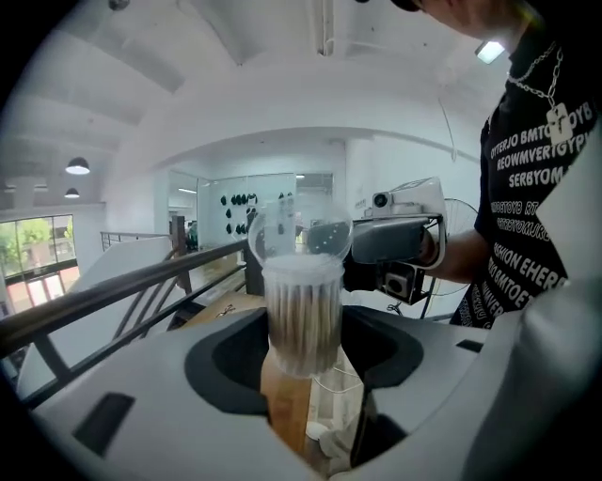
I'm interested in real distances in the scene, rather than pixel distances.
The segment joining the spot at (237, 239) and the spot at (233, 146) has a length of 2.50 m.
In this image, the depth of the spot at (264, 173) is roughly 3.27 m.
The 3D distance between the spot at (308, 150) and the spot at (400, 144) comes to 2.42 m.
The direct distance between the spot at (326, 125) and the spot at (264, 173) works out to 2.47 m.
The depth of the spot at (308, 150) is 3.08 m.
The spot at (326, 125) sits 1.17 m from the camera.
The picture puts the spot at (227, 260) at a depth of 3.07 m.
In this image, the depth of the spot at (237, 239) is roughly 3.55 m.
